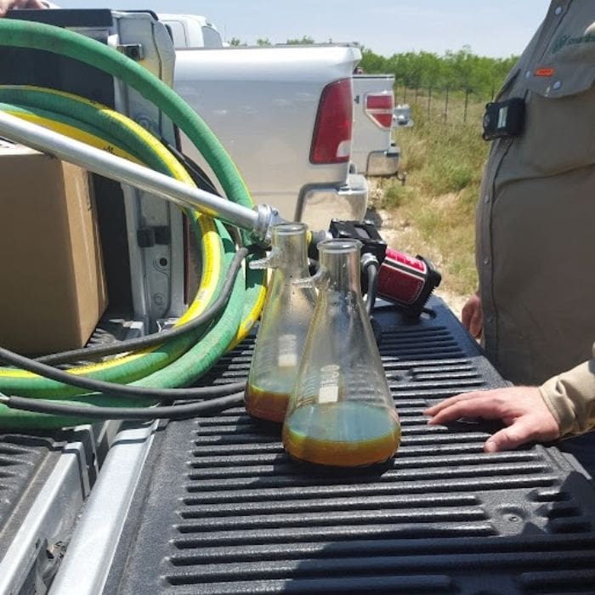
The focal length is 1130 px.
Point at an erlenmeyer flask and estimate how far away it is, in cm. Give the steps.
Position in the image: (341, 374)
Opposite edges: (337, 240), (342, 466)
Apparent span = √((342 − 337)² + (466 − 240)²) = 226 px
Actual span ≈ 23.7 cm
Distance = focal length × actual span / apparent span = 1130 × 23.7 / 226 = 118.5 cm
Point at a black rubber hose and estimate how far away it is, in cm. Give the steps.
Position in the image: (157, 335)
Opposite edges: (36, 360), (247, 253)
Apparent span = √((247 − 36)² + (360 − 253)²) = 237 px
Actual span ≈ 29.1 cm
Distance = focal length × actual span / apparent span = 1130 × 29.1 / 237 = 138.7 cm
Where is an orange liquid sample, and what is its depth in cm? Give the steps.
Position in the image: (342, 433)
Opposite edges: (283, 433), (399, 433)
Apparent span = 399 − 283 = 116 px
Actual span ≈ 12.1 cm
Distance = focal length × actual span / apparent span = 1130 × 12.1 / 116 = 117.9 cm
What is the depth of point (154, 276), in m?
1.65
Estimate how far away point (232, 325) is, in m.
1.44
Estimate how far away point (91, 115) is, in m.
1.55
